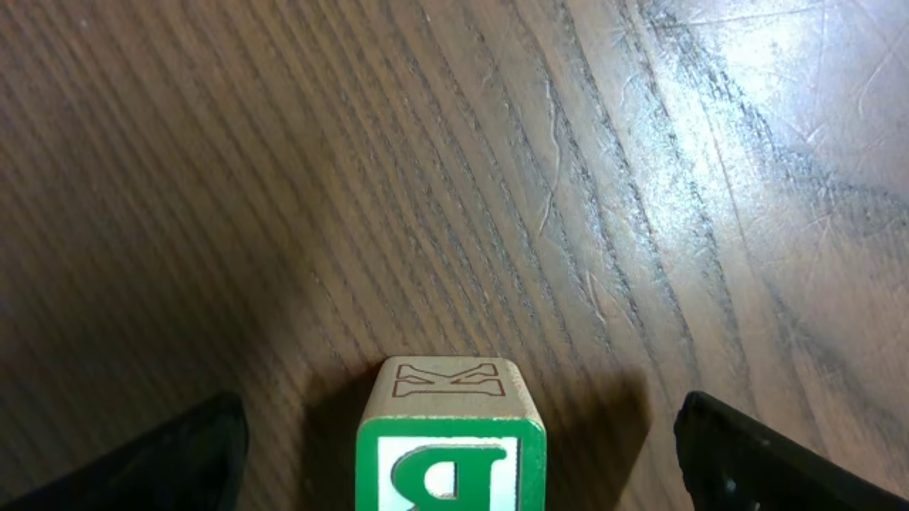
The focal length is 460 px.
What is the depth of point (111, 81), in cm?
9.4
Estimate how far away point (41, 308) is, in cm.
9.8
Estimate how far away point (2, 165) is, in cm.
9.5
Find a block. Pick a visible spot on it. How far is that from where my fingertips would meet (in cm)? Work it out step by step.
Where the fingertips would meet: at (453, 419), depth ≈ 9.5 cm
Block: at (452, 432), depth ≈ 7.2 cm
Ahead = object depth - fingertip depth = 7.2 - 9.5 = -2.3 cm
Right of the fingertips ≈ 0.0 cm
Down from the fingertips ≈ -0.6 cm
Total distance = √(ahead² + right² + down²) = √((-2.3)² + 0.0² + (-0.6)²) = 2.4 cm
